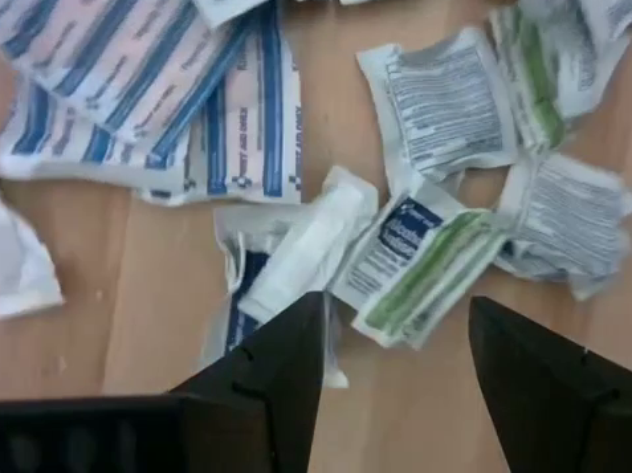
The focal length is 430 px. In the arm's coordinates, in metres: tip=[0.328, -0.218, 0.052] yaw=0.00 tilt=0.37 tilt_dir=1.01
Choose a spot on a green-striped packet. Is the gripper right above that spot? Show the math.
Green-striped packet: at (419, 261)
Where the gripper would land: (375, 294)
Error right in the image ≈ 0.015 m
Error up in the image ≈ 0.010 m
Image right, in the arm's axes = (cos(yaw), sin(yaw)) = (cos(0.00), sin(0.00)) = (1.000, 0.000)
Image up, in the arm's axes = (-sin(yaw), cos(yaw)) = (0.000, 1.000)
Move = error right × image right + error up × image up = 0.015 × (1.000, 0.000) + 0.010 × (0.000, 1.000) = (0.015, 0.010) m
New position = tip + move = (0.328, -0.218) + (0.015, 0.010) = (0.343, -0.208) m
Length of the move = √(0.015² + 0.010²) = 0.018 m
Lined up (within 0.02 m)? 0.018 < 0.02, so yes
